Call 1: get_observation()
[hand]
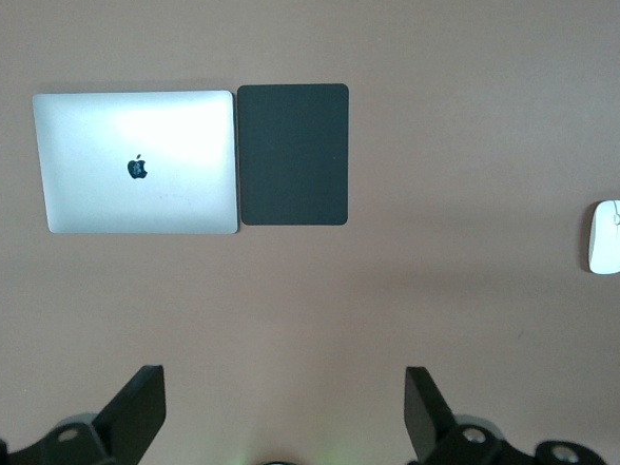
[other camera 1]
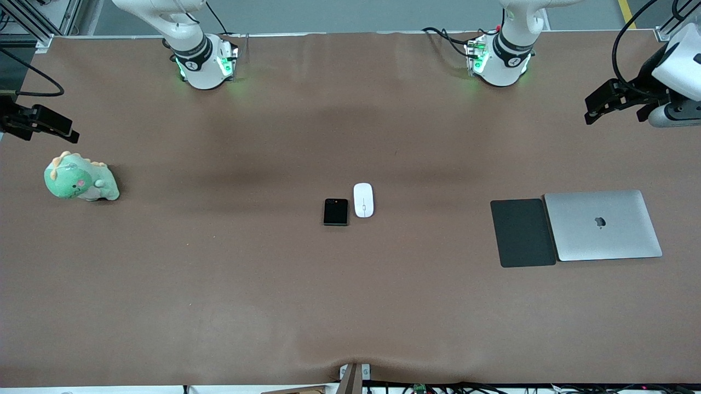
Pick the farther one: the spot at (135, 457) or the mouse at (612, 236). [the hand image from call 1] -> Of the spot at (135, 457) and the mouse at (612, 236), the more distant from the viewpoint is the mouse at (612, 236).
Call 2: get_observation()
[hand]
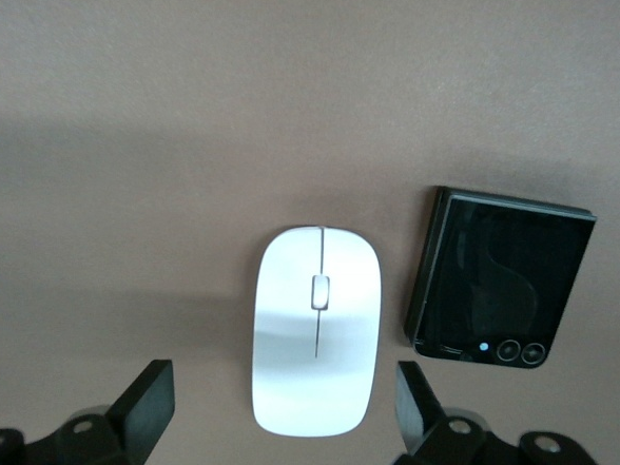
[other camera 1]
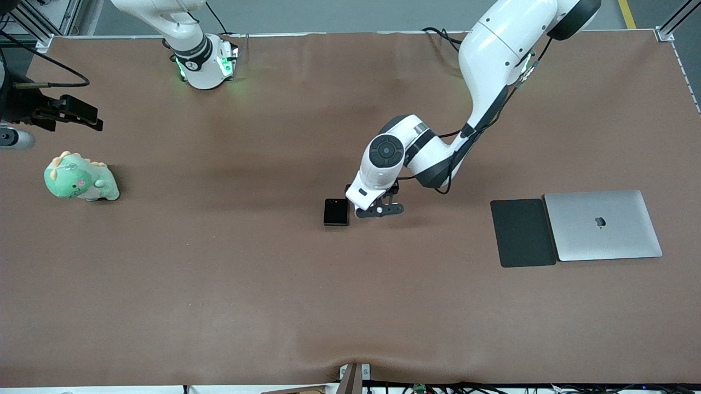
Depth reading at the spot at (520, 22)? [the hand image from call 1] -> The spot at (520, 22) appears at a camera distance of 57.0 cm.
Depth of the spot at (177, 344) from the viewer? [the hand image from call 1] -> Seen from the camera, the spot at (177, 344) lies at a depth of 67.6 cm.
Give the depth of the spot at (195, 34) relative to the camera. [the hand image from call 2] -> Measured from the camera, the spot at (195, 34) is 17.1 cm away.
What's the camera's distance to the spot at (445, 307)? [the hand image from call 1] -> The spot at (445, 307) appears at a camera distance of 64.8 cm.
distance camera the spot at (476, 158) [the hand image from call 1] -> The spot at (476, 158) sits 60.6 cm from the camera.
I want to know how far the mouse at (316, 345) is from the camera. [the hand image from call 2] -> Seen from the camera, the mouse at (316, 345) lies at a depth of 18.4 cm.
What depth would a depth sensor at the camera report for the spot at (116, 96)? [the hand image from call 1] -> The range from the camera to the spot at (116, 96) is 60.1 cm.
